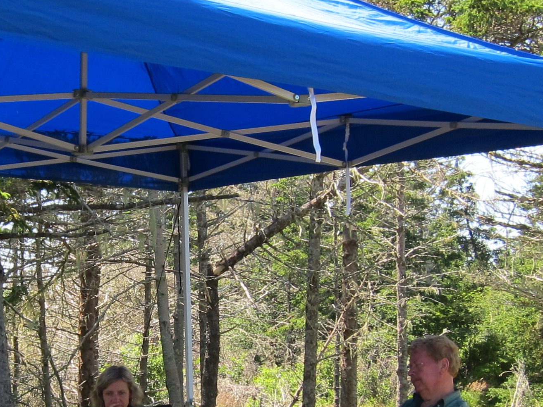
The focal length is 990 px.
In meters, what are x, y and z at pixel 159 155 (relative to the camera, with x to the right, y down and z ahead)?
(-0.70, -0.30, 6.22)

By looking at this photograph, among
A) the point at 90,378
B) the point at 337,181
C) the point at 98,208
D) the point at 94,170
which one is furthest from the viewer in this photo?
the point at 90,378

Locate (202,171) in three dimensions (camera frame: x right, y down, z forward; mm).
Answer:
(-439, -198, 6243)

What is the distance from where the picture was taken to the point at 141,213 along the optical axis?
46.7 feet

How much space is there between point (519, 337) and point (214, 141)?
2109cm

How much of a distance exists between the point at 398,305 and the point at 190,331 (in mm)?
11341

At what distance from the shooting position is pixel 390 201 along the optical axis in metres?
15.8

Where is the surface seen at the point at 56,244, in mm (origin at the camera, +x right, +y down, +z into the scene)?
(-3132, 596, 14192)

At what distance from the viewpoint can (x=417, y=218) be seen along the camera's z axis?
1884 centimetres

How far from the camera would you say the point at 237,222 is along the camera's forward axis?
53.5 feet

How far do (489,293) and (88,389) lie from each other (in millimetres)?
14666

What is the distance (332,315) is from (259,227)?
9.54 m

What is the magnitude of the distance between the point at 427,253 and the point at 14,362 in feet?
28.0

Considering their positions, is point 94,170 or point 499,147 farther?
point 94,170

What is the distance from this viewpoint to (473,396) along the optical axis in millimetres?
26341

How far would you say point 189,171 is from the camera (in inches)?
246

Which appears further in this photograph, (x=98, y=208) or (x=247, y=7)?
(x=98, y=208)

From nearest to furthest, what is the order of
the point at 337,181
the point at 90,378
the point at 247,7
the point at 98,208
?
the point at 247,7
the point at 98,208
the point at 337,181
the point at 90,378

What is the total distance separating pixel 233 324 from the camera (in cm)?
2193

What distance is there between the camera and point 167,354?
40.6 feet

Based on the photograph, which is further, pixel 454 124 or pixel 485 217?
pixel 485 217

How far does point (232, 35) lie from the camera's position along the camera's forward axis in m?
3.09

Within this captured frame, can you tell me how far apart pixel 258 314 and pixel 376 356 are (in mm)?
4787
